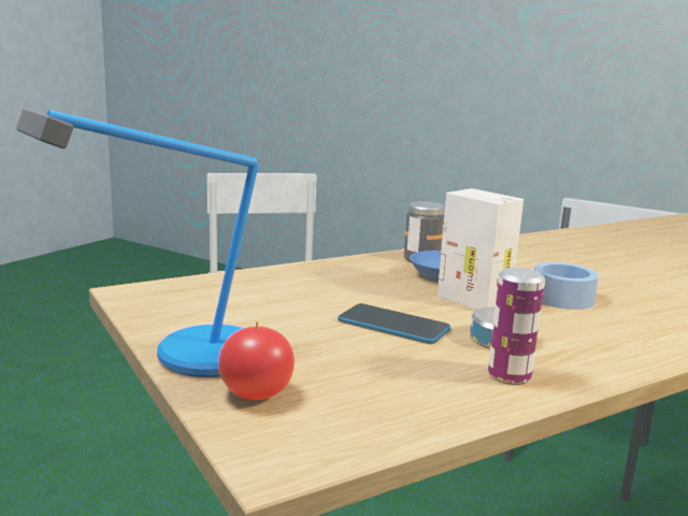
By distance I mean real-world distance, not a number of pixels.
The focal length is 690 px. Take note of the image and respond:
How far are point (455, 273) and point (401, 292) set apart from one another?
98mm

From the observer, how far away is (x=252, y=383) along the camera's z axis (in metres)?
0.723

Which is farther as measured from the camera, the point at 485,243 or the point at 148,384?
the point at 485,243

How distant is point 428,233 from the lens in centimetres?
126.3

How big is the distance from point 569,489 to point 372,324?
1544 mm

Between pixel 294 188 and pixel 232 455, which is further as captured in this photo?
pixel 294 188

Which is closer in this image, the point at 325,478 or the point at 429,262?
the point at 325,478

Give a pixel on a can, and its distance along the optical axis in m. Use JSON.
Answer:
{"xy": [515, 325], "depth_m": 0.799}

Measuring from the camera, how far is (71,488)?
2.087 m

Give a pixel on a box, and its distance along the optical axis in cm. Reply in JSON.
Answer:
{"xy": [477, 245], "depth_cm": 104.3}

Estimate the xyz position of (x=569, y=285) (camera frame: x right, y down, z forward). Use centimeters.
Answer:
(35.3, 4.3, 107.5)

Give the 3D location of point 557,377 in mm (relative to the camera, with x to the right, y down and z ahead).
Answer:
(264, 148, 847)

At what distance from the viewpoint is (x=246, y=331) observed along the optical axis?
748mm

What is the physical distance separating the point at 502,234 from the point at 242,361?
485 mm

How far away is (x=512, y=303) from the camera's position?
0.794m

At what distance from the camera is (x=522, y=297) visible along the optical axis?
0.788 meters

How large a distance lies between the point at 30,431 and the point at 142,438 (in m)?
0.391

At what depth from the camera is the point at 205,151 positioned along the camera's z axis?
0.783 m

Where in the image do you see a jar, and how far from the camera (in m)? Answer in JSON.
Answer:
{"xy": [424, 228], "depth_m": 1.260}

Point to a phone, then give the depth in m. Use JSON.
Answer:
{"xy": [395, 323], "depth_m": 0.976}

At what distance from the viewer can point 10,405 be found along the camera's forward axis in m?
2.543
